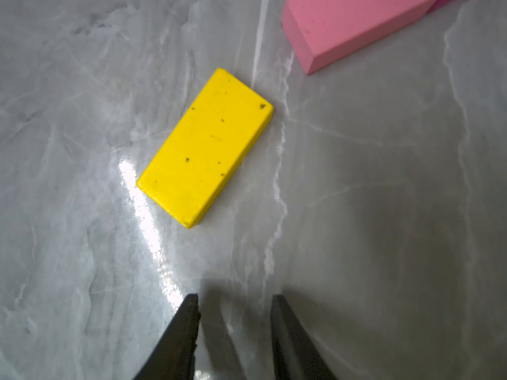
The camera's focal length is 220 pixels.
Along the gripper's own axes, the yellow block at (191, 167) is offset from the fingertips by 1.9 cm left, 5.0 cm up and 2.5 cm forward.
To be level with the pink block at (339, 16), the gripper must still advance 5.2 cm.
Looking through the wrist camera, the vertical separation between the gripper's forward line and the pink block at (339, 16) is 10.4 cm up.
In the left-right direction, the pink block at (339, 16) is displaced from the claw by 4.4 cm right.
